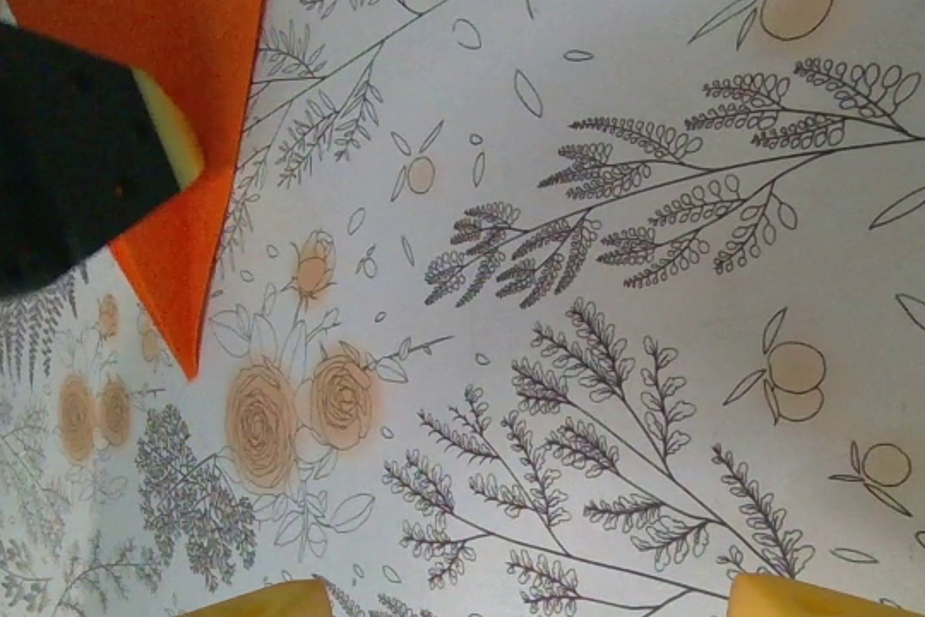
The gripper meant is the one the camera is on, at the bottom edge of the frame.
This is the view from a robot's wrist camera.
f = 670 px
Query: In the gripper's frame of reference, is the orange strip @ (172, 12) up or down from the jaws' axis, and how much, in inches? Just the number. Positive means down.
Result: -3.2
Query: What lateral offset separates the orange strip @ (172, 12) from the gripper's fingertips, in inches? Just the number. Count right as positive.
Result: -4.5
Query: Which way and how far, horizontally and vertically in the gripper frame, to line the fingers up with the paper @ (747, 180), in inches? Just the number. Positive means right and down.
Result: [1.5, -2.0]
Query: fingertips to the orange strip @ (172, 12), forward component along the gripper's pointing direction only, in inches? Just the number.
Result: 6.9
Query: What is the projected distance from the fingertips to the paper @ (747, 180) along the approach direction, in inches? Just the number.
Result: 1.9
